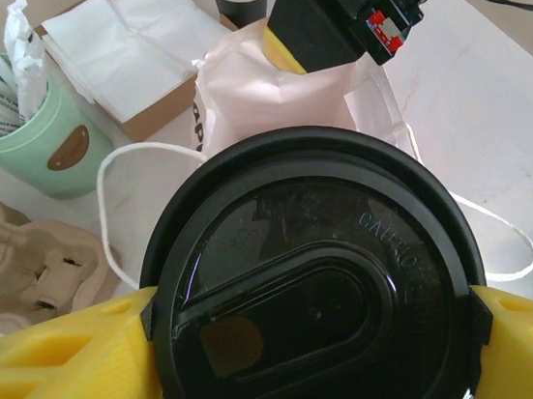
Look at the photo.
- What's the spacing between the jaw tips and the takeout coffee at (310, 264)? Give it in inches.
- Close to 0.6 in.
